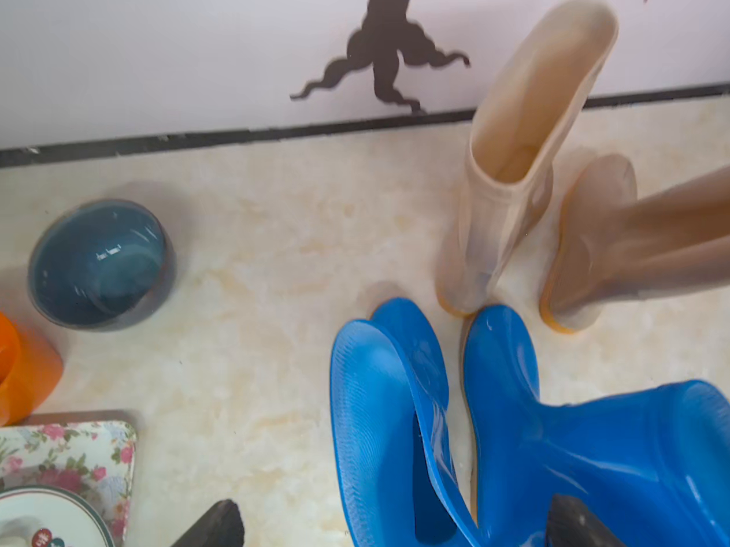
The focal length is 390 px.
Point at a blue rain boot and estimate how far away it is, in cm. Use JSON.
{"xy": [648, 452], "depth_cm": 19.6}
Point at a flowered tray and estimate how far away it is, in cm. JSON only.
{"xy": [78, 457], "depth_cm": 41.0}
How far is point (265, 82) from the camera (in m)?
0.518
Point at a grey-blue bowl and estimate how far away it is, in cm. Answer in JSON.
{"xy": [101, 259], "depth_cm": 45.7}
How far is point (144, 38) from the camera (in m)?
0.444
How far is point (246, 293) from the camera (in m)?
0.475
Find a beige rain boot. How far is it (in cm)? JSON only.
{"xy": [571, 43], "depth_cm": 26.8}
